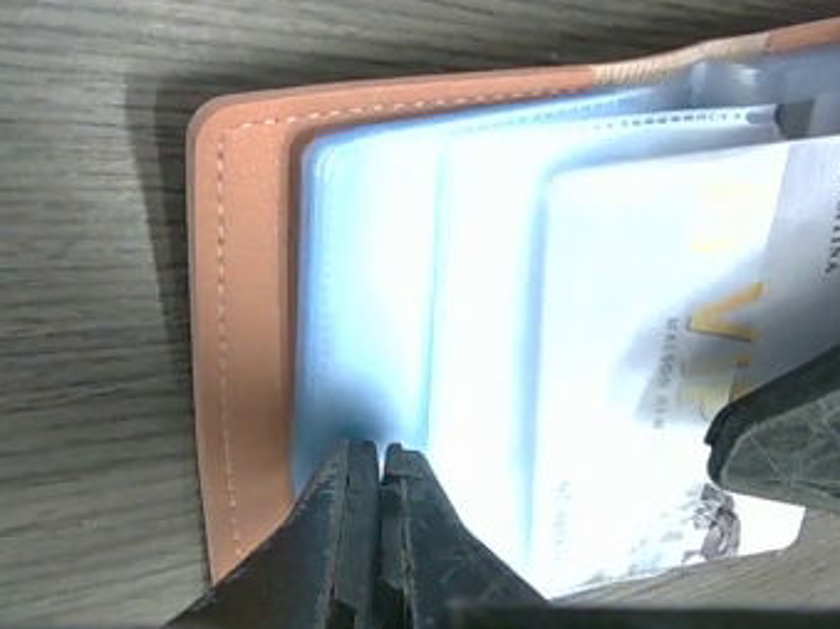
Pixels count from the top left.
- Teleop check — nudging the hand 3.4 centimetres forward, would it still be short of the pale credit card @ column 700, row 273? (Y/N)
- N
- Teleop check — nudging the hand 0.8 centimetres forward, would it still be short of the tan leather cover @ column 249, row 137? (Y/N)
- Y
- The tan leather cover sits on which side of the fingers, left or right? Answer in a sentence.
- Pretty sure it's left.
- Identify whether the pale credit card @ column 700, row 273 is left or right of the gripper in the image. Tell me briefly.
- Should be right.
